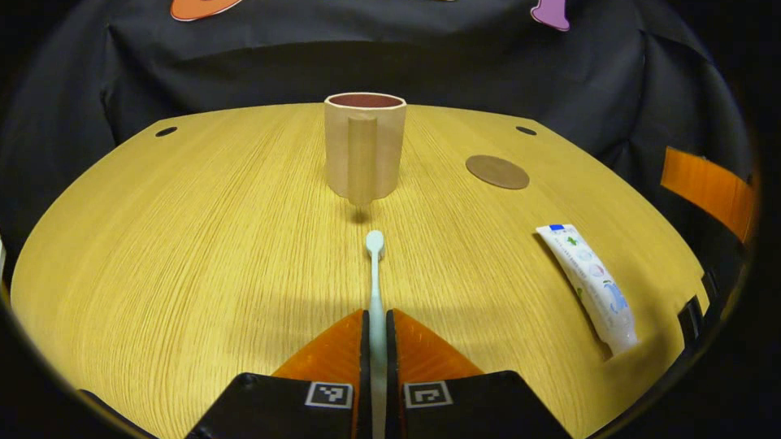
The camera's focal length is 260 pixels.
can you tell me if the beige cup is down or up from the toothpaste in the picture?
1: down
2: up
2
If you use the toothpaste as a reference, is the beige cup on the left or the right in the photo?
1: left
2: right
1
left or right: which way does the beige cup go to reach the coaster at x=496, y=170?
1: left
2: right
2
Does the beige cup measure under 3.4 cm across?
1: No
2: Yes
1
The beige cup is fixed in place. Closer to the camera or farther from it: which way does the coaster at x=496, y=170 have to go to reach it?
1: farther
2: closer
2
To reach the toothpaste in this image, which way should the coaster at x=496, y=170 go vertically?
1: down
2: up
1
